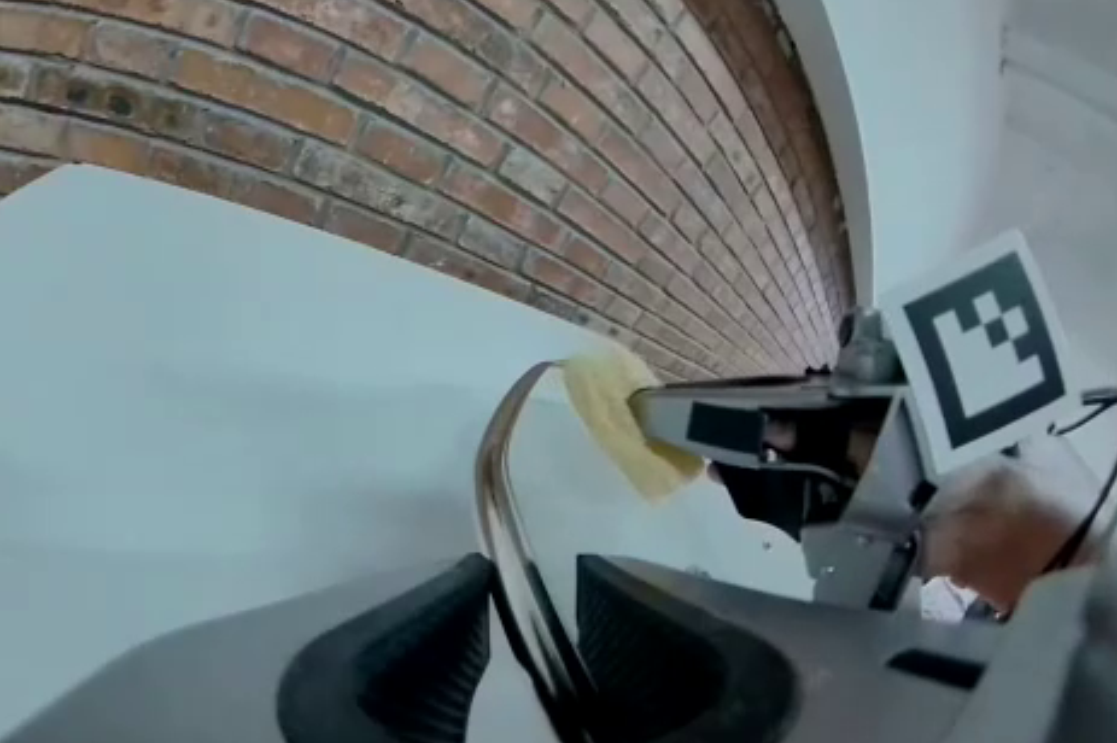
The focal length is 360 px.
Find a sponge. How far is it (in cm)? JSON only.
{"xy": [604, 379], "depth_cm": 20.8}
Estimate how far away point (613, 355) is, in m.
0.22
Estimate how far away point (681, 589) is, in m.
0.07
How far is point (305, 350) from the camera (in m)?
0.21
